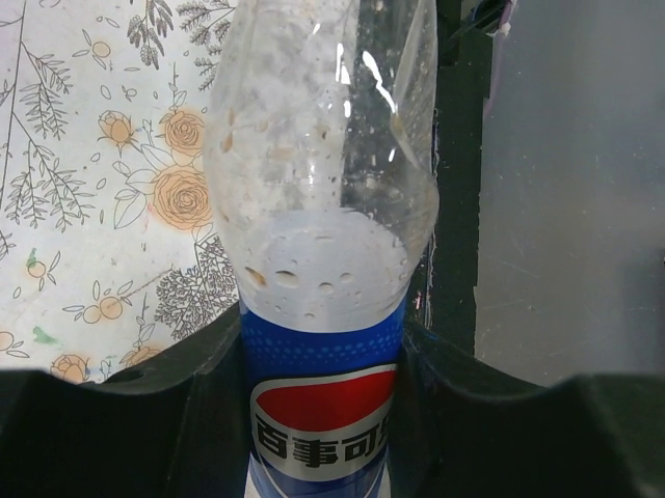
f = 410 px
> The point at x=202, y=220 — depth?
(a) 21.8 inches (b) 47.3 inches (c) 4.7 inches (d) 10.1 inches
d
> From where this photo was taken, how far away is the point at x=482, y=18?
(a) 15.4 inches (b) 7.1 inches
a
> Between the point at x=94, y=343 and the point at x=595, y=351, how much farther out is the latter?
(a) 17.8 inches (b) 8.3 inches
b
